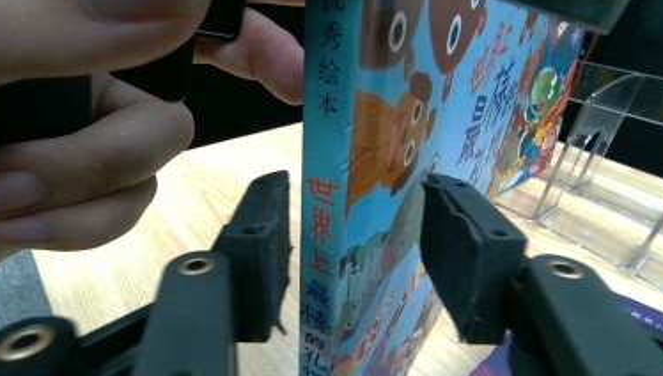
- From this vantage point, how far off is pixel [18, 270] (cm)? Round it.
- 114 centimeters
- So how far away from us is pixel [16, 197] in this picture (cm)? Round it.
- 10 centimeters
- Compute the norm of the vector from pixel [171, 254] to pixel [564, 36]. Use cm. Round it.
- 41 centimeters
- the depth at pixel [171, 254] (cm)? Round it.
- 29 centimeters
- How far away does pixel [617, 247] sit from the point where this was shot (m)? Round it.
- 0.34 meters
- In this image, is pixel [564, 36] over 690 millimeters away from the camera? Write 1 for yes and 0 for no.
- 0
